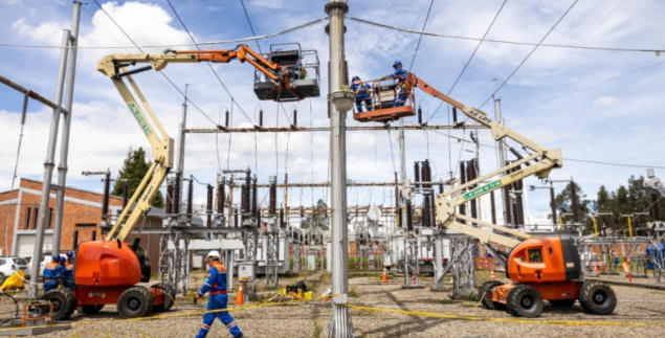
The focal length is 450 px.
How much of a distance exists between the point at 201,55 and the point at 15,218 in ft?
103

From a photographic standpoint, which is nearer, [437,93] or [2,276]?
[437,93]

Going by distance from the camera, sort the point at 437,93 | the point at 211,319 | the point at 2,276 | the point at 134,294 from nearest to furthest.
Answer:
the point at 211,319, the point at 134,294, the point at 437,93, the point at 2,276

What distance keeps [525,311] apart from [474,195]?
3979 mm

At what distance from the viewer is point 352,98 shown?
28.0 ft

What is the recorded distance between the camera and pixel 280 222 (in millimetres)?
39188

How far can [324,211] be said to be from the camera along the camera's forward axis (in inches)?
1921

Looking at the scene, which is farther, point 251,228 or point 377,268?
point 377,268

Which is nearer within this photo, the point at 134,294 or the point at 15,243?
the point at 134,294

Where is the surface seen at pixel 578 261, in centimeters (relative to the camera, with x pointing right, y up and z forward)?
(694, -260, 1275)

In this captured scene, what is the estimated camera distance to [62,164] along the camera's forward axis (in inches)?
627

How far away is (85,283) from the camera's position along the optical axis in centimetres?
1202

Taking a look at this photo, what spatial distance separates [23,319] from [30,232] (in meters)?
29.1

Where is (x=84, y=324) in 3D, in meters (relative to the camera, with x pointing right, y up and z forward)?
(-6.21, -3.90, 11.31)

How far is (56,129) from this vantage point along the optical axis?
15.7m

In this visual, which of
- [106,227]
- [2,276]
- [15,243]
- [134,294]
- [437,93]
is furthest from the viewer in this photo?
[15,243]

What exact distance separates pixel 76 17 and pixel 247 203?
35.7 feet

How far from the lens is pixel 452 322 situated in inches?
449

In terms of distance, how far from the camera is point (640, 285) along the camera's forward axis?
23141 millimetres

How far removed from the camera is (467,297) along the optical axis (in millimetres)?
16828

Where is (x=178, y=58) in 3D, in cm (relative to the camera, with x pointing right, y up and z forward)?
(-464, 335, 1364)

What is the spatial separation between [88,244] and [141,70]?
5.41 m

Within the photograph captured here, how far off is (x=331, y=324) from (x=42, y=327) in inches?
266
